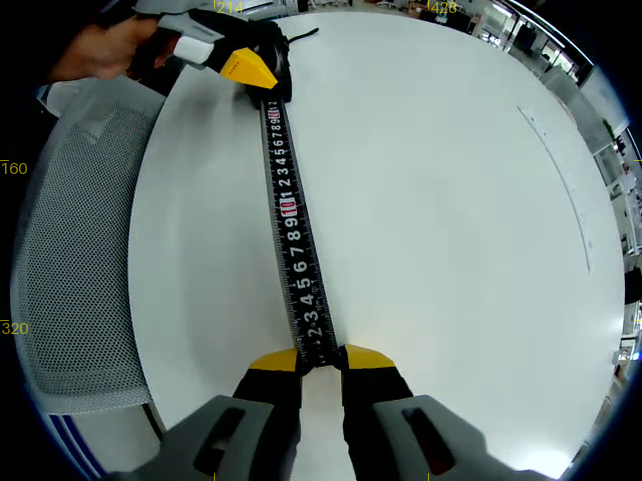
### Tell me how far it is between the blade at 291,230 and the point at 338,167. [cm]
6.5 cm

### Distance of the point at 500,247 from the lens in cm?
13.5 cm

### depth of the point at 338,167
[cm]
15.5 cm

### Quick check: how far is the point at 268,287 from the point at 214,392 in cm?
9.9 cm

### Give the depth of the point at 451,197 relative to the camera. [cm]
14.6 cm

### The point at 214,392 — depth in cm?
11.9 cm

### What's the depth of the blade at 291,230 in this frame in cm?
12.8 cm

